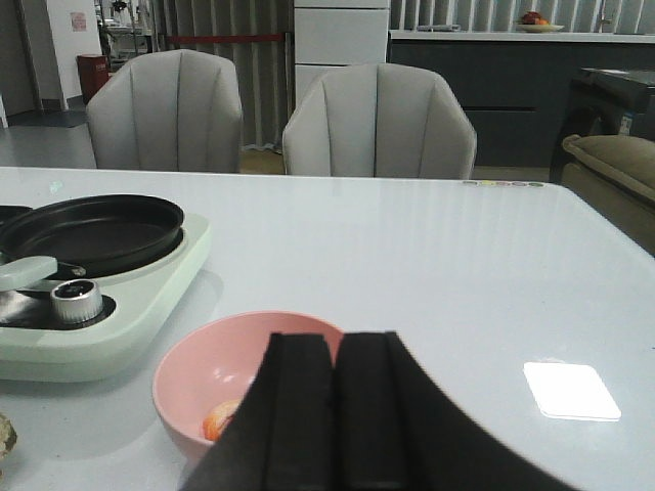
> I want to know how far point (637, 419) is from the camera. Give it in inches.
Maybe 14.8 in.
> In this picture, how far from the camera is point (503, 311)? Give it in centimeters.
That's 50.8 cm.
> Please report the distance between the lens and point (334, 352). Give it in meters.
0.367 m, roughly.
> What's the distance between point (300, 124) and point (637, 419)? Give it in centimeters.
My estimate is 101.7 cm.
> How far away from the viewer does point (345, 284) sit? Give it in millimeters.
553 mm from the camera.
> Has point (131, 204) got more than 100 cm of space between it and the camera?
No
